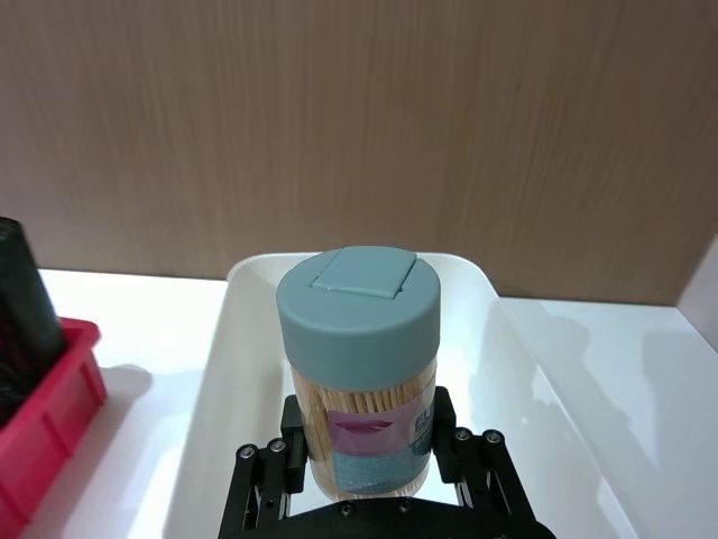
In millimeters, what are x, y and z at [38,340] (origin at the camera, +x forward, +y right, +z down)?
(295, -214, 48)

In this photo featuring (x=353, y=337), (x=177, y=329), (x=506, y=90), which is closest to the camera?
(x=353, y=337)

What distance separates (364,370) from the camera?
0.365 ft

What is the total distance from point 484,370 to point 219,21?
35.4 centimetres

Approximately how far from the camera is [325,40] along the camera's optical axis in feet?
1.22

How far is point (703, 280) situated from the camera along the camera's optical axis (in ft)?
1.53

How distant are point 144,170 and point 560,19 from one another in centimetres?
40.3

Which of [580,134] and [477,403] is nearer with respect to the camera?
[477,403]

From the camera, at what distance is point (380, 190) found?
1.460ft

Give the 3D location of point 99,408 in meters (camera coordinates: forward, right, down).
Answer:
(0.362, -0.213, 0.114)

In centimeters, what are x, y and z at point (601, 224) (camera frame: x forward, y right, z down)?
(45.4, 25.3, -4.8)

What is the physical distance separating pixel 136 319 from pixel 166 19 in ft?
0.93

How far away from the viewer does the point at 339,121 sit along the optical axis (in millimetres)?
408

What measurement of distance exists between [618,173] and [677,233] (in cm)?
10.2

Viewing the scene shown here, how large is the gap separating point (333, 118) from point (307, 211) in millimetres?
101

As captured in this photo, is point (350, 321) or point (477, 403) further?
point (477, 403)

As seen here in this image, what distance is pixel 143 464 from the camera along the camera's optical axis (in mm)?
324

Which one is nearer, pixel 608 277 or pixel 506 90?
pixel 506 90

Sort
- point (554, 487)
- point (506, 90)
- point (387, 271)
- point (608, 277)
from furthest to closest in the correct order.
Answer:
point (608, 277) → point (506, 90) → point (554, 487) → point (387, 271)

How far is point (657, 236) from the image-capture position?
45.8 cm

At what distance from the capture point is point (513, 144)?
412 millimetres

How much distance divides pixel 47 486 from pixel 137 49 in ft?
1.15

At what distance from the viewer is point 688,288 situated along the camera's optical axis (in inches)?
19.19
